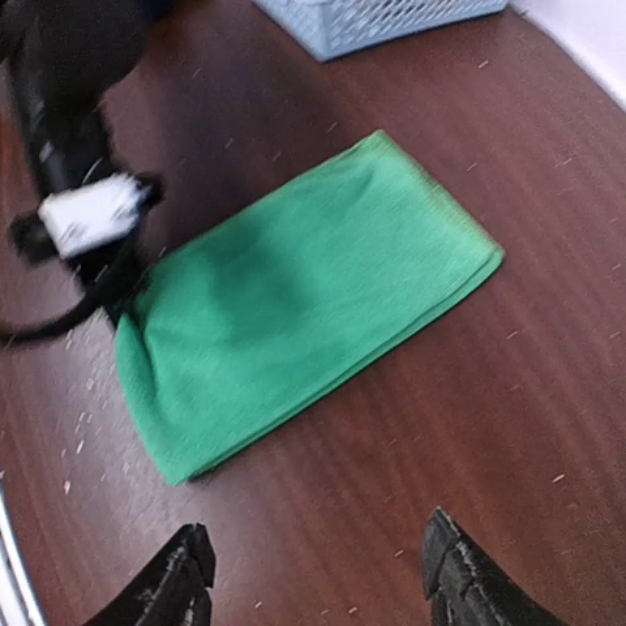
Question: gripper has to go left to reach the basket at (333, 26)? Return JSON.
Answer: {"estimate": false}

Question: For the tool to point directly at the basket, does it move up or down in the camera picture? Return JSON.
Answer: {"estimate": "up"}

Question: What distance is the green towel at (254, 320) from the robot's fingertips? In mm, please. Return JSON.
Answer: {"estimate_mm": 221}

